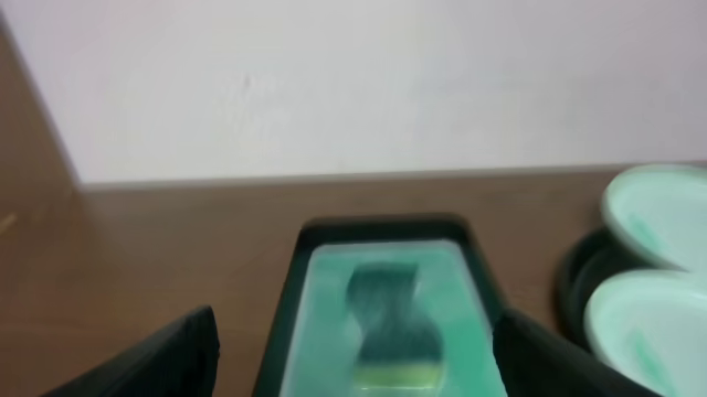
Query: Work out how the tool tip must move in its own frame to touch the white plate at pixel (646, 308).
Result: 0.260 m to the right / 0.155 m down / 0.172 m forward
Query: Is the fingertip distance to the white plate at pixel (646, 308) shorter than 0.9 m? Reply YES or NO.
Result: YES
